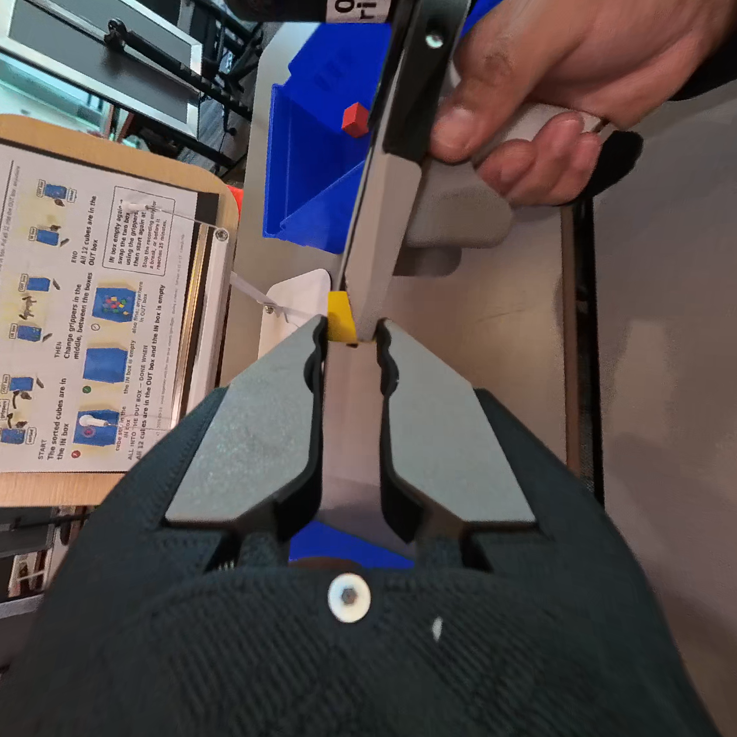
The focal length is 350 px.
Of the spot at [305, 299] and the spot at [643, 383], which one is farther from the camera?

spot at [305, 299]

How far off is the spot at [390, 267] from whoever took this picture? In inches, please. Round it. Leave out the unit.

5

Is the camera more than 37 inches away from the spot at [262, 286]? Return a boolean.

False

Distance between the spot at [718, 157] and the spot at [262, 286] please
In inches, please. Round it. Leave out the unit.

21

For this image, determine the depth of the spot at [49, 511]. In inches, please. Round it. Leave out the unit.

63

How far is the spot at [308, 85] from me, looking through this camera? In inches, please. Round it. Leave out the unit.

16

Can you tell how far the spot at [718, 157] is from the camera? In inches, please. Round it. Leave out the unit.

8

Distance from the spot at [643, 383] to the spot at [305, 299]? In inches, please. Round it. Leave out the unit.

15

